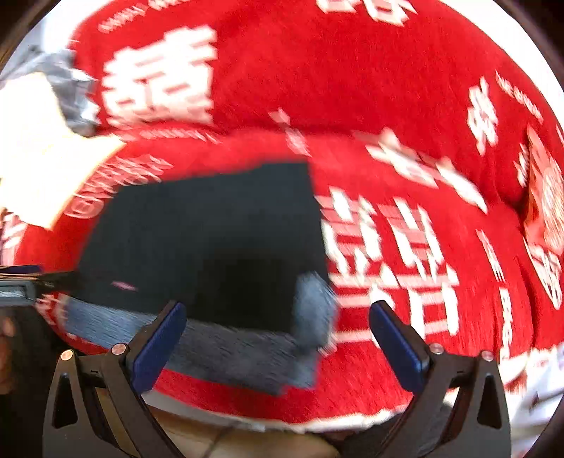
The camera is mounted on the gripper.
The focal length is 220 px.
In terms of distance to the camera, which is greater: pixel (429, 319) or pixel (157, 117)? pixel (157, 117)
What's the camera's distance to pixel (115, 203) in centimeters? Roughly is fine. 24 cm.
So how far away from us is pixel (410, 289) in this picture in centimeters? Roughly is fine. Looks like 21 cm.
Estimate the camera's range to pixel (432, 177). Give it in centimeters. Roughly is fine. Looks like 41 cm.
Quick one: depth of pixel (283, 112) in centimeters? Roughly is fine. It's about 43 cm away.
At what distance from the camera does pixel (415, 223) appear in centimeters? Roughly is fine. Looks like 27 cm.
